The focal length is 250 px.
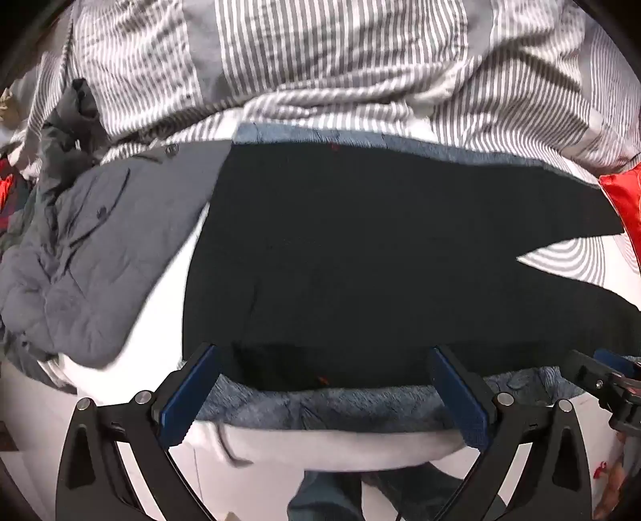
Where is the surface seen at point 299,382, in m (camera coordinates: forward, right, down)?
(0.189, -0.019, 0.091)

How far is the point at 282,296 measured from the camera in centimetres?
21.6

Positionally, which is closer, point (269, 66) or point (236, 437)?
point (236, 437)

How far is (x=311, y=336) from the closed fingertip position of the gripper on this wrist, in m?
0.075

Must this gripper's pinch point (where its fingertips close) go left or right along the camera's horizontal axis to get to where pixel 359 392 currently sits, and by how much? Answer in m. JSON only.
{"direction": "right", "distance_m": 0.029}

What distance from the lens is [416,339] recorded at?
198 millimetres

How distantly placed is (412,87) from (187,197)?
1.320 feet

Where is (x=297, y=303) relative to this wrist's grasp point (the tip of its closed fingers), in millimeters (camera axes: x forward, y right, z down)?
(83, -22, -7)

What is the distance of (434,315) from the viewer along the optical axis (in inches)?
8.07

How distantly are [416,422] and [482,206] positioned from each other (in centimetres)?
24.4

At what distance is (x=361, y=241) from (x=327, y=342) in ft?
0.323

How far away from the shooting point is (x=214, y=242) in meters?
0.241

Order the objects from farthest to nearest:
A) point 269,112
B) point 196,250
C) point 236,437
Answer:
point 269,112, point 196,250, point 236,437

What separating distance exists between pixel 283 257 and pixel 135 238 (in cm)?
24.0

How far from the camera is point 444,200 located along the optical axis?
248 millimetres

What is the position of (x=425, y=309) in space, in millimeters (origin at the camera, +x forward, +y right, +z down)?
(207, 91, 34)

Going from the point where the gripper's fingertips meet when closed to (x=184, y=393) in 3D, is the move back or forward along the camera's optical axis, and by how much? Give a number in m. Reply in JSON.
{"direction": "back", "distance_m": 0.060}

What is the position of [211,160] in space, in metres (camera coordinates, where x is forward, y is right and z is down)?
(0.326, -0.171, -0.169)

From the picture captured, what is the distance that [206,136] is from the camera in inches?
14.51

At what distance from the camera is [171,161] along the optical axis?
344 millimetres

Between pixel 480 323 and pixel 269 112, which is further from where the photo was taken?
pixel 269 112

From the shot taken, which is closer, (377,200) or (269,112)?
(377,200)

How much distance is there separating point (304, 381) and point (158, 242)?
0.830 feet

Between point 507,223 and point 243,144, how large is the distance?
359 millimetres

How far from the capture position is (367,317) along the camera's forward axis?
0.207 metres

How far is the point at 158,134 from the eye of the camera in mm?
383

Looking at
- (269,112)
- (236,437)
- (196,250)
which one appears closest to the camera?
(236,437)
